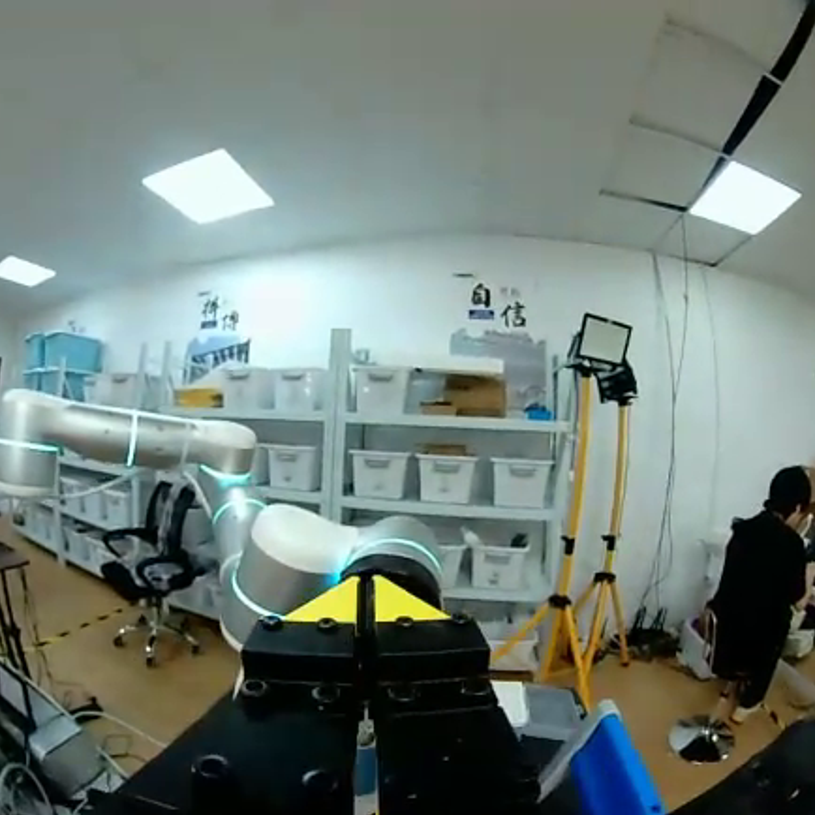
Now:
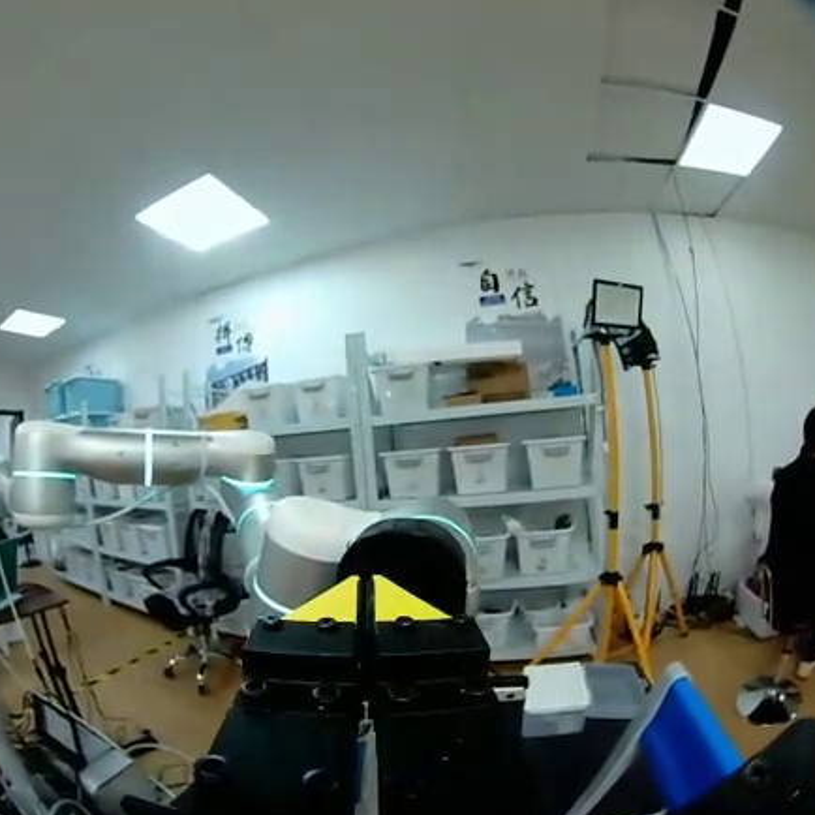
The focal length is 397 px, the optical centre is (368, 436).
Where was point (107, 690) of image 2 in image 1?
[57, 652]
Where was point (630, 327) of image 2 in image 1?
[613, 363]
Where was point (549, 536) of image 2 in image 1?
[504, 552]
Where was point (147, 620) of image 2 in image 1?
[100, 585]
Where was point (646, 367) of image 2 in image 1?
[623, 403]
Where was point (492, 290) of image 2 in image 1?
[483, 304]
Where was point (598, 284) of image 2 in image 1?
[588, 318]
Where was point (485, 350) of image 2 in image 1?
[467, 363]
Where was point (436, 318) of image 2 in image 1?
[423, 323]
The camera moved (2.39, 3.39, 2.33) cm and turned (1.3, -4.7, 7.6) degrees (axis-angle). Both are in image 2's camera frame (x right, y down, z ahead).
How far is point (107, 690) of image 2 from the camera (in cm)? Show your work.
In image 1: (57, 652)
Lens distortion: too large to triangulate
Depth ≈ 148.6 cm
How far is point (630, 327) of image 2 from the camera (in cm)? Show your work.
In image 1: (613, 363)
Lens distortion: too large to triangulate
Depth ≈ 141.7 cm
